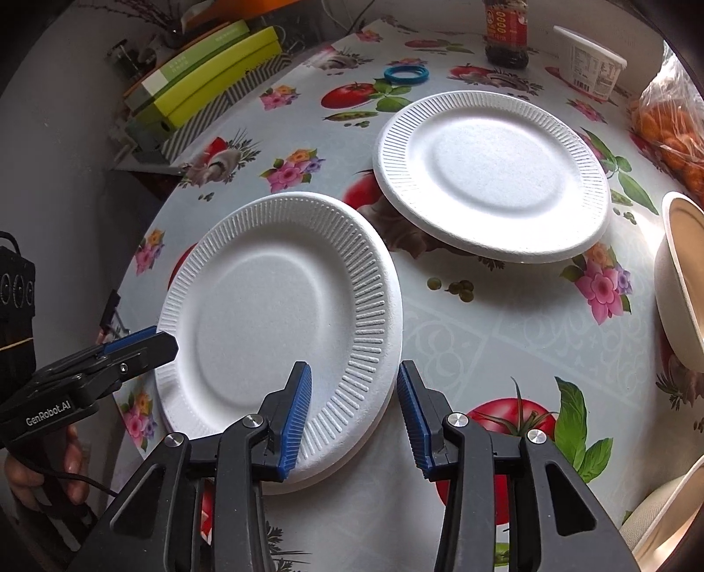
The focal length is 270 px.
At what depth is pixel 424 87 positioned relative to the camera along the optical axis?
22.3 cm

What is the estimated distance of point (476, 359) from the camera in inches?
4.77

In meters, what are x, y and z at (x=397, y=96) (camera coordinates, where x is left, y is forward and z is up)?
(-0.049, 0.224, 0.214)

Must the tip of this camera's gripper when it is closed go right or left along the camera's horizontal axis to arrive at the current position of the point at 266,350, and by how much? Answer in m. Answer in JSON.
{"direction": "left", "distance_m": 0.049}

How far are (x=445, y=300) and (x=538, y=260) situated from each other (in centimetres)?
5.6

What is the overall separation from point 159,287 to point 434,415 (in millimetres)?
249

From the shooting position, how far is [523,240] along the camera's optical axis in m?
0.123

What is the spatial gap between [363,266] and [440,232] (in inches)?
1.82

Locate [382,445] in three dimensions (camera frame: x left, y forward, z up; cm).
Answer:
(-1.5, 11.7, -7.1)

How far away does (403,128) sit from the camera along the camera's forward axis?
0.178m

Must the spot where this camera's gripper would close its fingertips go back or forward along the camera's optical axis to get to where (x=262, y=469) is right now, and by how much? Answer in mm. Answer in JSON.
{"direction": "back", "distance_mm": 67}

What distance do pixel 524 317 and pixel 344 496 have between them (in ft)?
0.428

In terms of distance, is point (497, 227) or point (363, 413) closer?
point (363, 413)

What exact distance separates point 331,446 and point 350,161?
0.641 ft

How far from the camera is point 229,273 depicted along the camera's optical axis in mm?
174

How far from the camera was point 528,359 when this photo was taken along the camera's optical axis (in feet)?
0.371

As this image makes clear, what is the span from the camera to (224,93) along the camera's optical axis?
0.324 meters

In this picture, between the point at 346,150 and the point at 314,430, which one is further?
the point at 346,150

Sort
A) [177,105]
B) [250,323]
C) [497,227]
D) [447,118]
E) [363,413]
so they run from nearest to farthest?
[363,413] < [497,227] < [250,323] < [447,118] < [177,105]

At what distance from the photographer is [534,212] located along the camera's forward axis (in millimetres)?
135

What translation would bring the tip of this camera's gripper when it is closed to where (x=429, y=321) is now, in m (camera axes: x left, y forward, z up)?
(-0.039, 0.006, 0.025)

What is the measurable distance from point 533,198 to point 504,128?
0.078m

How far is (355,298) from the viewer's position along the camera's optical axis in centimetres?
13.2

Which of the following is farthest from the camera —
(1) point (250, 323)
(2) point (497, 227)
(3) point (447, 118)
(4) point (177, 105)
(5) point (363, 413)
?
(4) point (177, 105)

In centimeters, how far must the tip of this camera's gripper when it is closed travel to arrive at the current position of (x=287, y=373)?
3.6

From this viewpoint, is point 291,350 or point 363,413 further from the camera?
point 291,350

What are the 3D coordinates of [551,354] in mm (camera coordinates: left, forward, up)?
(-103, 110, -28)
